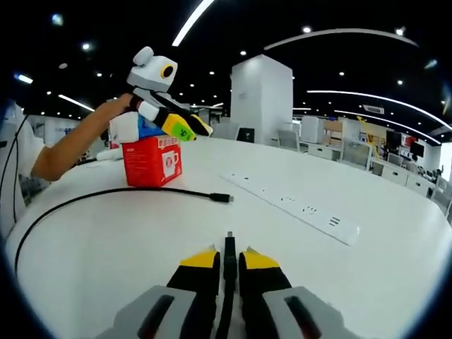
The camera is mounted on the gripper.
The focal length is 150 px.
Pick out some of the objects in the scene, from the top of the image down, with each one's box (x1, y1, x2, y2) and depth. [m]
1. white pillar: [231, 55, 293, 145], 2.264 m
2. gray office chair: [212, 123, 240, 141], 1.675 m
3. black monitor: [237, 128, 255, 143], 2.526 m
4. gray office chair: [278, 130, 299, 152], 2.089 m
5. red cardboard box: [122, 136, 182, 187], 0.232 m
6. white cabinet: [308, 144, 340, 160], 1.665 m
7. white power strip: [220, 173, 359, 246], 0.151 m

